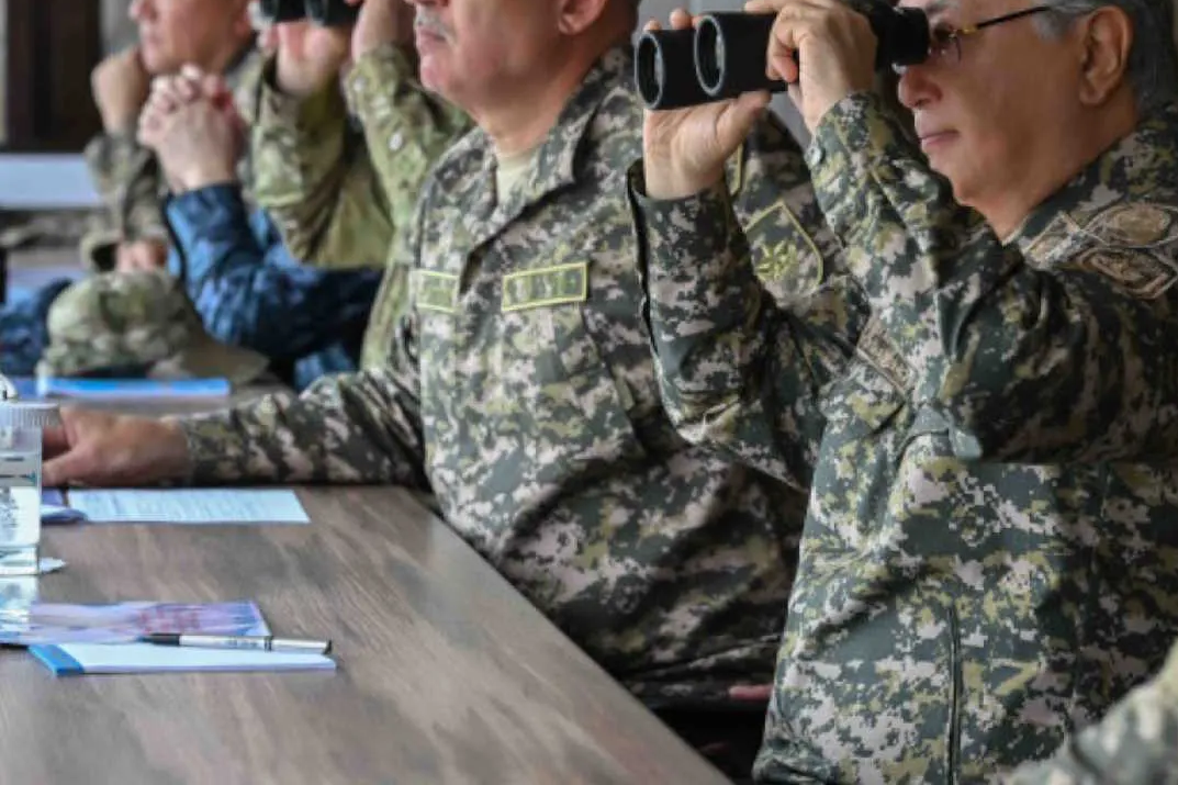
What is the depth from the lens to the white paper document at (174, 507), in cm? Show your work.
Opposite edges: (70, 506), (303, 507)
Physical size parallel to the image plane ~ 20.2 cm
Size in pixels = sqrt((303 - 70)**2 + (507 - 506)**2) = 233 px
Focal length ~ 4670 px
Distance from the camera = focal length * physical size / size in pixels = 4670 * 20.2 / 233 = 404.9 cm
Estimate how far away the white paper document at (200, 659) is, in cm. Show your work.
Opposite edges: (39, 661), (330, 655)
Physical size parallel to the image plane ~ 21.0 cm
Size in pixels = sqrt((330 - 39)**2 + (661 - 655)**2) = 291 px
Distance from the camera = focal length * physical size / size in pixels = 4670 * 21.0 / 291 = 337.0 cm
